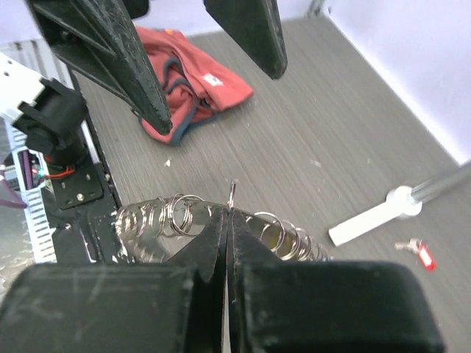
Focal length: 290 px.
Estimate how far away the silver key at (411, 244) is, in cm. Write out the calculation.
Actual size ≈ 3.7 cm
Endpoints: (400, 242), (419, 246)
Size in the image = √((419 − 400)² + (246 − 242)²) = 19 px
Depth = focal length × actual size ÷ size in the image = 290 × 3.7 ÷ 19 = 56.5 cm
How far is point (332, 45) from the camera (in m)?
0.78
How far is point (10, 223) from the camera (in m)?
0.43
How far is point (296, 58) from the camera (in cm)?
73.1
